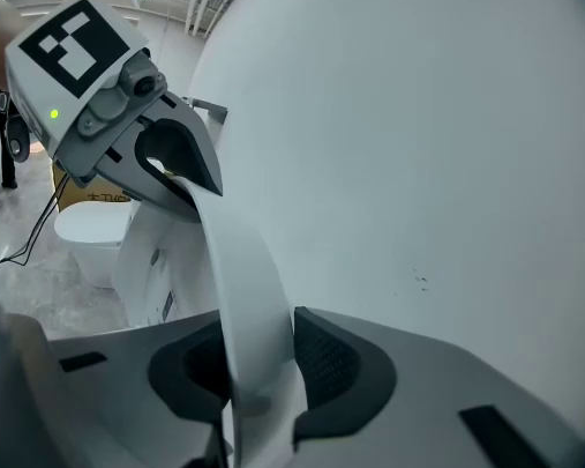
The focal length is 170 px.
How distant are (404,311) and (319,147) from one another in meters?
0.174

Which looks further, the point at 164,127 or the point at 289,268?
the point at 289,268

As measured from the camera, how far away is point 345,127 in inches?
6.09

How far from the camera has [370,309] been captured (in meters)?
0.135

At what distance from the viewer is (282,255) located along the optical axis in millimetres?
219

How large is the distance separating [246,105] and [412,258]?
42.2 cm

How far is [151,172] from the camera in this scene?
0.335ft

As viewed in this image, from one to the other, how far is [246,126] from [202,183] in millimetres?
251

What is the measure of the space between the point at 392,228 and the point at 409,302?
56mm

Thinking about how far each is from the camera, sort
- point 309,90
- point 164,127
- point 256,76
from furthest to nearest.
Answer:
1. point 256,76
2. point 309,90
3. point 164,127

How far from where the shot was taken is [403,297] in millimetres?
117

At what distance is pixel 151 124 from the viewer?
9.9cm

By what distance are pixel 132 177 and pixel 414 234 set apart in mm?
205

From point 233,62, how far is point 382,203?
73.5 centimetres

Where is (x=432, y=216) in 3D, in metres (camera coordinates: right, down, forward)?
(0.097, -0.011, 0.105)

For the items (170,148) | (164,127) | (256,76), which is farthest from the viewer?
(256,76)

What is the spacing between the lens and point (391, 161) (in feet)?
0.409

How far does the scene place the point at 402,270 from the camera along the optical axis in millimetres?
119

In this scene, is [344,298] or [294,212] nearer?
[344,298]

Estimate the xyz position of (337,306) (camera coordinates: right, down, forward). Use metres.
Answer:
(0.042, 0.068, 0.157)

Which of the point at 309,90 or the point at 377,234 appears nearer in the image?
the point at 377,234

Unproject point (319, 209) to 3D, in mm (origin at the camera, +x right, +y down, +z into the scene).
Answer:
(28, -25, 179)

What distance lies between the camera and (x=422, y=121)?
103 mm
